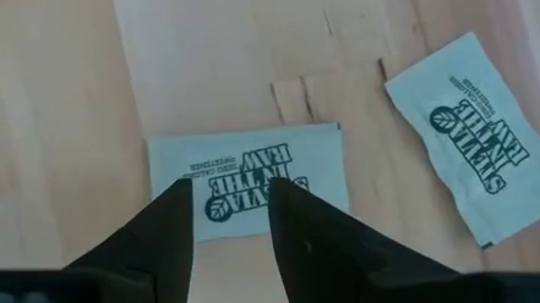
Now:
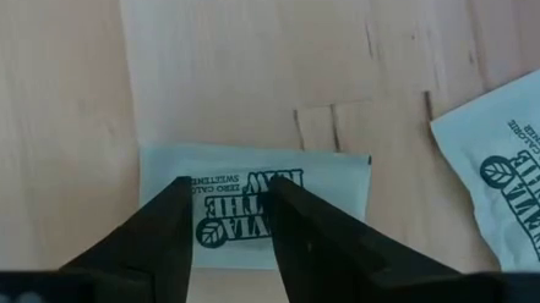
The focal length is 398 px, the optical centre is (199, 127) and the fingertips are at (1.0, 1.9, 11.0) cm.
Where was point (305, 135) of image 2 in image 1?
[282, 104]
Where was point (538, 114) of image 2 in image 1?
[472, 68]
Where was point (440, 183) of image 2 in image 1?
[399, 135]
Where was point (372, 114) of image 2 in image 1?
[336, 81]
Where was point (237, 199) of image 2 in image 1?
[236, 176]
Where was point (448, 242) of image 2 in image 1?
[411, 186]
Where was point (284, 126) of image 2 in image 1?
[264, 101]
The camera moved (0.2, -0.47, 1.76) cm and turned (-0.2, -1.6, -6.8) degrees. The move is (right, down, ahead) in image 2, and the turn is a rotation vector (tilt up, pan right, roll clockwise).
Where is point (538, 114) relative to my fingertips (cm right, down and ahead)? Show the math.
Match in image 1: (472, 68)
Lens distortion: small
Without the rotation = (472, 68) rotated by (0.2, 1.6, 6.8) degrees = (494, 99)
Parallax in x = 494 - 538 = -44 px
Pixels from centre = 494 - 199 = 295 px
Depth = (focal length * move right - pixels from centre * move ahead) / parallax = (398 * 0.2 - 295 * 1.76) / (-44) = (79.6 - 519.2) / (-44) = -439.6 / (-44) = 10.0 cm
Right of the camera = (x - centre x) * depth / focal length = (538 - 199) * 10.0 / 398 = 8.5 cm
Down from the camera = (y - centre y) * depth / focal length = (114 - 127) * 10.0 / 398 = -0.3 cm
From the fingertips = (right, down, depth) - fingertips = (8.5, -0.3, 10.0) - (1.0, 1.9, 11.0) = (7.5, -2.2, -1.0) cm
If I closed now, would that point be between the fingertips? no
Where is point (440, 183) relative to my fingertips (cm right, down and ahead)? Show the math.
Match in image 1: (399, 135)
Lens distortion: small
Without the rotation = (399, 135) rotated by (0.2, 1.6, 6.8) degrees = (411, 158)
Parallax in x = 411 - 440 = -29 px
Pixels from centre = 411 - 199 = 212 px
Depth = (focal length * move right - pixels from centre * move ahead) / parallax = (398 * 0.2 - 212 * 1.76) / (-29) = (79.6 - 373.12) / (-29) = -293.52 / (-29) = 10.1 cm
Right of the camera = (x - centre x) * depth / focal length = (440 - 199) * 10.1 / 398 = 6.1 cm
Down from the camera = (y - centre y) * depth / focal length = (183 - 127) * 10.1 / 398 = 1.4 cm
From the fingertips = (right, down, depth) - fingertips = (6.1, 1.4, 10.1) - (1.0, 1.9, 11.0) = (5.1, -0.5, -0.9) cm
If I closed now, would that point be between the fingertips? no
